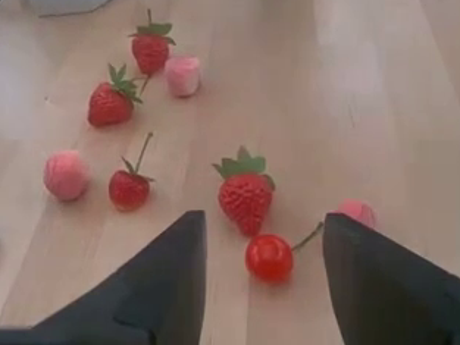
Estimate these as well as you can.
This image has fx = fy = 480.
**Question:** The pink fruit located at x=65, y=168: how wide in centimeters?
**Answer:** 2.9 centimetres.

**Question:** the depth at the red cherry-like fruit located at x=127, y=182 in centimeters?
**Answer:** 30.6 centimetres.

